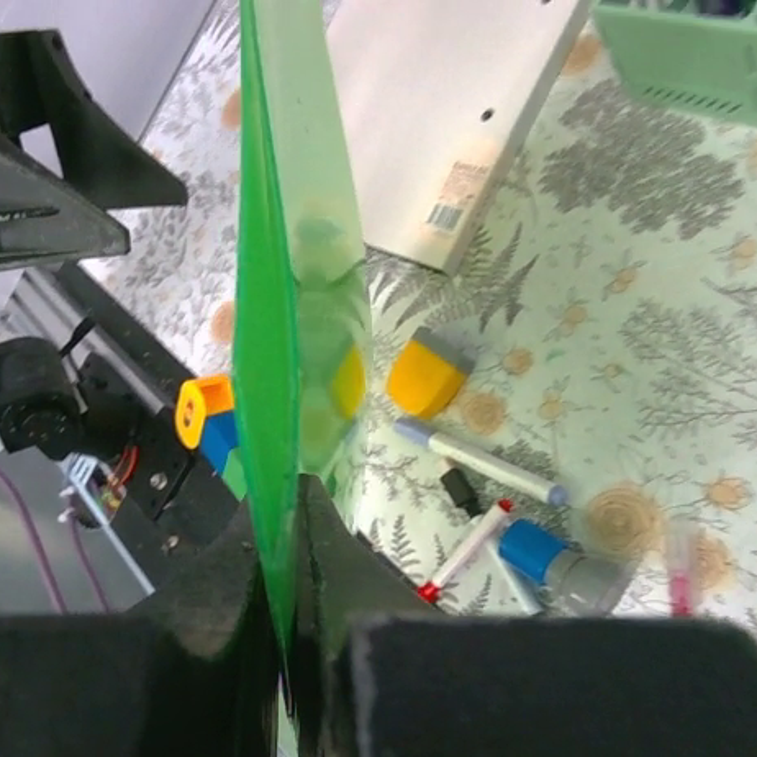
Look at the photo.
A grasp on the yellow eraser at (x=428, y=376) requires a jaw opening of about 4.5 centimetres.
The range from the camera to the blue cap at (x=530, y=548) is 39.5 centimetres.
